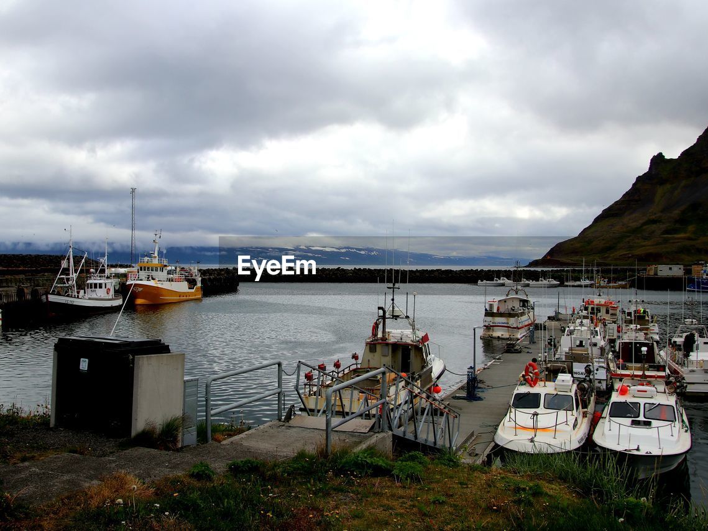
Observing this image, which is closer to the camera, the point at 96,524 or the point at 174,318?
the point at 96,524

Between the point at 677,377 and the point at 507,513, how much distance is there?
24354mm

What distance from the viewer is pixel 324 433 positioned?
33.9 feet

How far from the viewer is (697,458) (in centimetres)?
2035

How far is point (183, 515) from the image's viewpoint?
627 centimetres

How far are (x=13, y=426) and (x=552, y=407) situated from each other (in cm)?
1522

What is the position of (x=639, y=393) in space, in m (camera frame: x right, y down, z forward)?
(9.13, 4.09, 19.20)

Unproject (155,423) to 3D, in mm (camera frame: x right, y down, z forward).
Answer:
(-2972, 2374, 8805)

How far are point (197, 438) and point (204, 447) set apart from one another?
600mm

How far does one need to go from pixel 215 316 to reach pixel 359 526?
71.4 meters

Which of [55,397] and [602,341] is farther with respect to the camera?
[602,341]

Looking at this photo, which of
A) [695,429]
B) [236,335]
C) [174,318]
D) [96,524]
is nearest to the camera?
[96,524]

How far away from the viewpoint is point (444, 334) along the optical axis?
58.6 meters

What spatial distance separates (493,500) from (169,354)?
5080 millimetres

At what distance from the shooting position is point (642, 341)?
100 feet

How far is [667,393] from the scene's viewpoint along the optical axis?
20.1 m

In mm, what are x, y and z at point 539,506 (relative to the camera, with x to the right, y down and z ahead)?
(2328, 3024, 7498)

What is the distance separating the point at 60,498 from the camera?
6465 mm

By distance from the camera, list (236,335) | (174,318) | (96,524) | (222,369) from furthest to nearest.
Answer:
(174,318) > (236,335) > (222,369) > (96,524)

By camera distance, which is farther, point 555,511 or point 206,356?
point 206,356

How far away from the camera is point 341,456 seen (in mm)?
8692

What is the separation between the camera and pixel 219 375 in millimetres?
9973

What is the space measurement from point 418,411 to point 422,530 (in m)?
8.26
